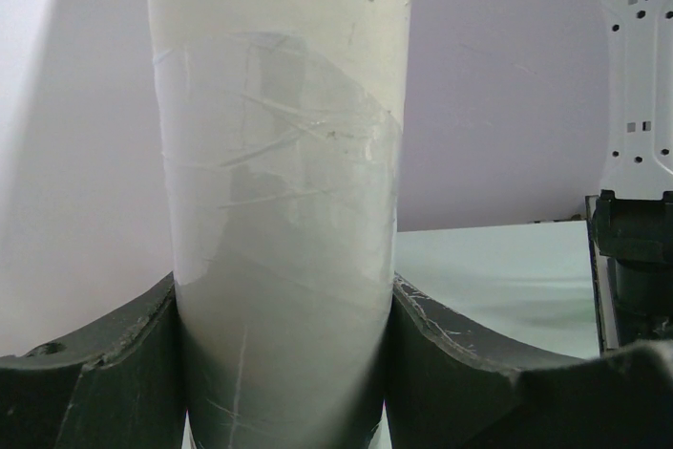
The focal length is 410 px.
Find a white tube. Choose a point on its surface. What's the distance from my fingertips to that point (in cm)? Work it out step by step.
Where the fingertips would meet: pixel (291, 269), depth ≈ 14.9 cm
White tube: pixel (282, 62), depth ≈ 7.6 cm
Forward = object depth − fingertip depth = 7.6 − 14.9 = -7.3 cm
Right of the fingertips ≈ 0.0 cm
Down from the fingertips ≈ -4.7 cm
Distance = √(forward² + right² + down²) = √((-7.3)² + 0.0² + (-4.7)²) = 8.7 cm
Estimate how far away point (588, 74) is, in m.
0.62
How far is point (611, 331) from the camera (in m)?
0.43
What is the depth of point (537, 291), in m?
0.53
